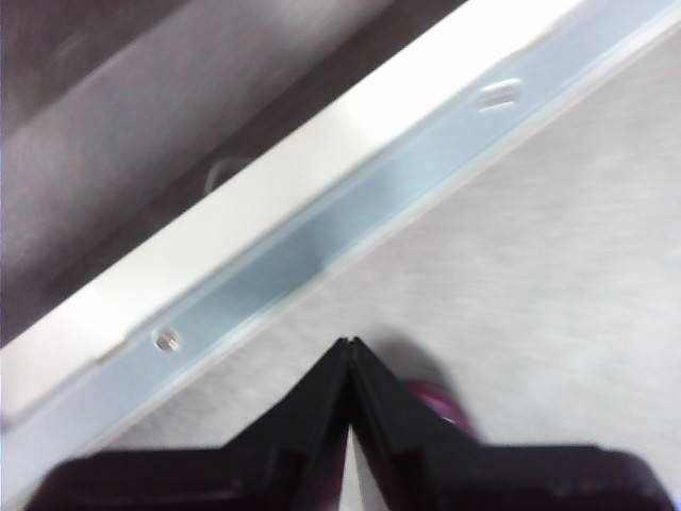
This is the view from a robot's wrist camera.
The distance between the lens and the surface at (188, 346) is 147mm.
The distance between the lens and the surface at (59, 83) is 173mm.
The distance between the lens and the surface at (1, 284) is 181mm.
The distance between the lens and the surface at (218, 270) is 146mm.
